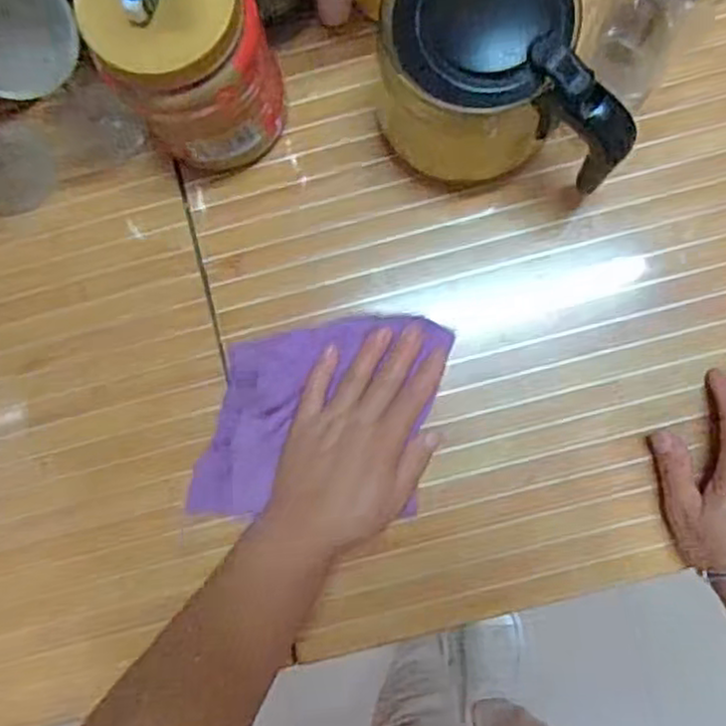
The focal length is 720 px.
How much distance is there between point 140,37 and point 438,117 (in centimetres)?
18.8

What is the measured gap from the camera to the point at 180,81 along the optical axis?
0.410 metres

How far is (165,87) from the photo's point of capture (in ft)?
1.356

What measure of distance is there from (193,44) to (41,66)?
11.0 centimetres

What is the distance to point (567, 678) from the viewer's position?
1.147 meters

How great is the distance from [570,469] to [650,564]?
0.084m

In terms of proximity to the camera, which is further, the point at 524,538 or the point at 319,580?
the point at 524,538

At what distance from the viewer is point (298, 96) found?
556 mm

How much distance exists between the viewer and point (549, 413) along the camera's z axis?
1.703ft

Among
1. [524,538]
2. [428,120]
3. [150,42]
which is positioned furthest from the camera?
[524,538]

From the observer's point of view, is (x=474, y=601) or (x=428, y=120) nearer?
(x=428, y=120)

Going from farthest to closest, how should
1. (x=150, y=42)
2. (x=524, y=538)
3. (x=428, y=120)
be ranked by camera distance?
(x=524, y=538) > (x=428, y=120) > (x=150, y=42)

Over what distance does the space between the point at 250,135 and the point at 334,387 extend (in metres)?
0.186

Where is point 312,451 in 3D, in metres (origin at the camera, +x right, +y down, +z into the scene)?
(-0.033, 0.059, 0.488)

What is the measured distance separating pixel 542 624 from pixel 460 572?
745mm

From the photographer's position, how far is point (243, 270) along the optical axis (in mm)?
549

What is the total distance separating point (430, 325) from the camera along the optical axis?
517 mm

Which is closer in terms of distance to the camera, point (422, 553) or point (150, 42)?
point (150, 42)

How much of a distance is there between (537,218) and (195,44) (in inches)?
10.52

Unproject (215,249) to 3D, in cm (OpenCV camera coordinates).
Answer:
(-11.1, -8.7, 54.5)

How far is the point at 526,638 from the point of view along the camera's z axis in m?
1.179

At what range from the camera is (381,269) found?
54.6 cm

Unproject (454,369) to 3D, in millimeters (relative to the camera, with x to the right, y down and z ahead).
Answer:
(68, 4, 521)
